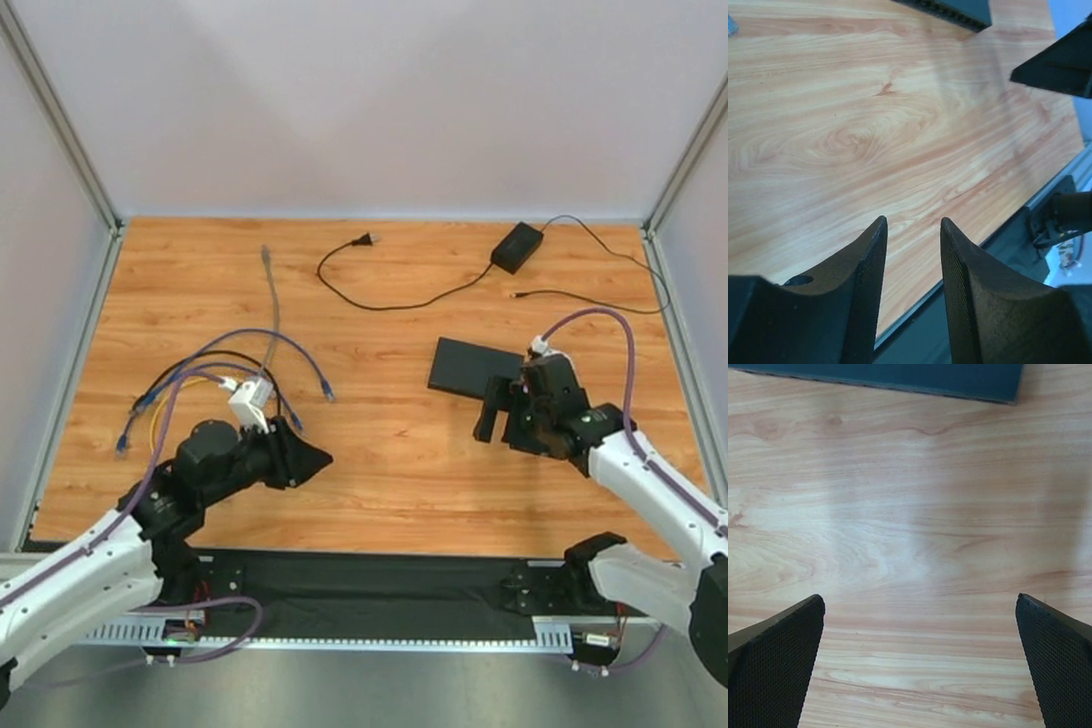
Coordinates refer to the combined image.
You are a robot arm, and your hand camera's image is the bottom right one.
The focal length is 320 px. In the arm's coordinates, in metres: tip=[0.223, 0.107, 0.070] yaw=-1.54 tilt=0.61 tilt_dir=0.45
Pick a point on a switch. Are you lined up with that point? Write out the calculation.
Switch: at (893, 376)
Going straight down, the gripper lands at: (946, 566)
Error right in the image ≈ -0.023 m
Error up in the image ≈ 0.103 m
Image right, in the arm's axes = (cos(yaw), sin(yaw)) = (cos(-1.54), sin(-1.54)) = (0.031, -1.000)
Image up, in the arm's axes = (-sin(yaw), cos(yaw)) = (1.000, 0.031)
Move = error right * image right + error up * image up = -0.023 * (0.031, -1.000) + 0.103 * (1.000, 0.031) = (0.102, 0.026) m
Target = tip + move = (0.223, 0.107) + (0.102, 0.026) = (0.325, 0.133) m
Length of the move = sqrt(0.102^2 + 0.026^2) = 0.105 m
Lined up (within 0.02 m)? 0.105 >= 0.02, so no
